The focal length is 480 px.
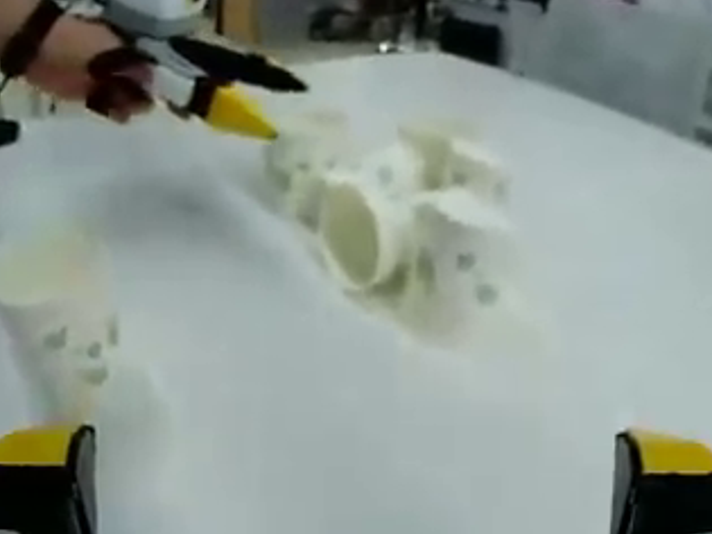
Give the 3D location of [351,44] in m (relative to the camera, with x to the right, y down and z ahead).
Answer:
(-0.046, -2.557, 5.099)

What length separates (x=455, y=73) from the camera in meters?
1.00

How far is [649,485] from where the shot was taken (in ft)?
0.25

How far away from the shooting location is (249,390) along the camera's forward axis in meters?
0.25

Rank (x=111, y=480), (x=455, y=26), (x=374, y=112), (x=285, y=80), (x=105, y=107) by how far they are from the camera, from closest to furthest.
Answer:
(x=111, y=480) → (x=105, y=107) → (x=285, y=80) → (x=374, y=112) → (x=455, y=26)

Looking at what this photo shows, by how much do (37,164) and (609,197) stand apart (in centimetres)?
67.5

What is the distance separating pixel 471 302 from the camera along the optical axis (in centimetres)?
28.6

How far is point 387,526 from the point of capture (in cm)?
19.3

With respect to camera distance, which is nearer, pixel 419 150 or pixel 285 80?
pixel 419 150

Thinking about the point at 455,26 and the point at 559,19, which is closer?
the point at 559,19

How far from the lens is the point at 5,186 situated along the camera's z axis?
41.3 cm

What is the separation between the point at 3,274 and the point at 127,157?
341 millimetres

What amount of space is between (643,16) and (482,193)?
894 mm

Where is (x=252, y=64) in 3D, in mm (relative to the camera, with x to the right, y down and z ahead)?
(-96, -185, 405)

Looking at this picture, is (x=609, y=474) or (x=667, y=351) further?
(x=667, y=351)

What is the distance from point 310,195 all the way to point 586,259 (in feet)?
0.81

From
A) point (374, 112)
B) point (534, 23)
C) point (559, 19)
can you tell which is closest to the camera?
point (374, 112)

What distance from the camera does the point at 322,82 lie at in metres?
0.81

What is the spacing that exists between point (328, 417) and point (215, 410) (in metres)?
0.06

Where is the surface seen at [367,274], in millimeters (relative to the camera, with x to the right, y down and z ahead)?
(8, 5, 323)

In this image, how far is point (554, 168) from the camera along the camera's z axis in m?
0.56

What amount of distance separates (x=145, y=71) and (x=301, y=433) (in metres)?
0.27

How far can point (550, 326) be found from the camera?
12.35 inches
